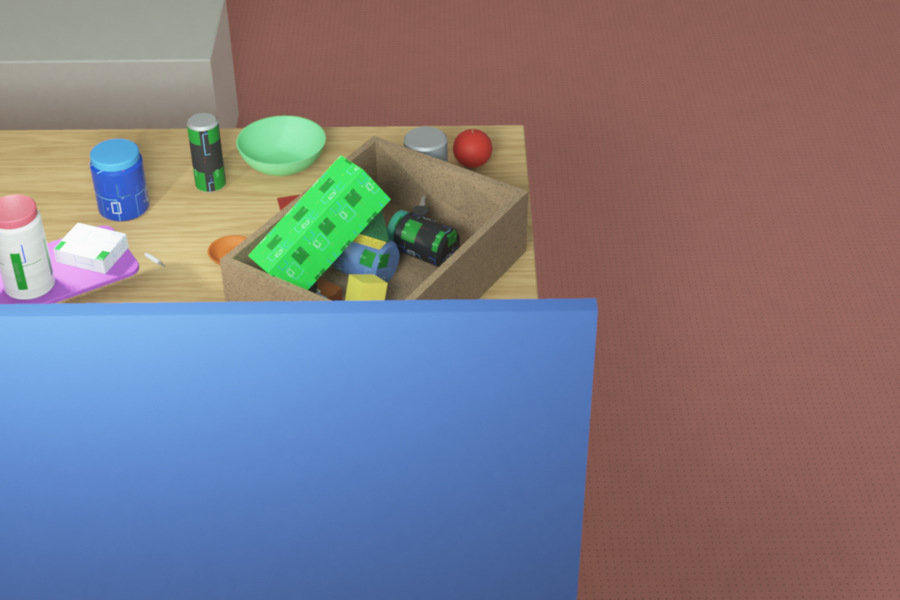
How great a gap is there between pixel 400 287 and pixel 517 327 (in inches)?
33.65

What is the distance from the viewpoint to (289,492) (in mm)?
1695

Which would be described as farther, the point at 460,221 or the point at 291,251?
the point at 460,221

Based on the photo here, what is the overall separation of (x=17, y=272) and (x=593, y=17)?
2.738 metres

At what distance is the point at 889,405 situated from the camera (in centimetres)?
321.2

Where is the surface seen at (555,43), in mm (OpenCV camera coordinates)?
(311, -752, 4406)

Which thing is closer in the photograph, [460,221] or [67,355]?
[67,355]

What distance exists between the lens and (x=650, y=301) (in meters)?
3.485

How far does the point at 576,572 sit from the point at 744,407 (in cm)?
150.7

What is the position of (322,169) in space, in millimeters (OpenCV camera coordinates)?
(-225, -230, 2646)

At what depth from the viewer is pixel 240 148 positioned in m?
2.626

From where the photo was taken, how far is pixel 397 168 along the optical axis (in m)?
2.500

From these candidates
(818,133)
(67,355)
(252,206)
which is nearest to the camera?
(67,355)

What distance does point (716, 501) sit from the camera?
3.000 meters

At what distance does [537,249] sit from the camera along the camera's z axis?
3.641m

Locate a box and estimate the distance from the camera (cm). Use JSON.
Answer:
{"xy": [320, 225], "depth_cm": 222.6}

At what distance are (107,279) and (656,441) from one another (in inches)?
53.38

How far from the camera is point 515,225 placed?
2.386 meters

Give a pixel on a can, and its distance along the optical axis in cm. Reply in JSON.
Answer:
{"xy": [206, 152], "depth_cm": 253.7}
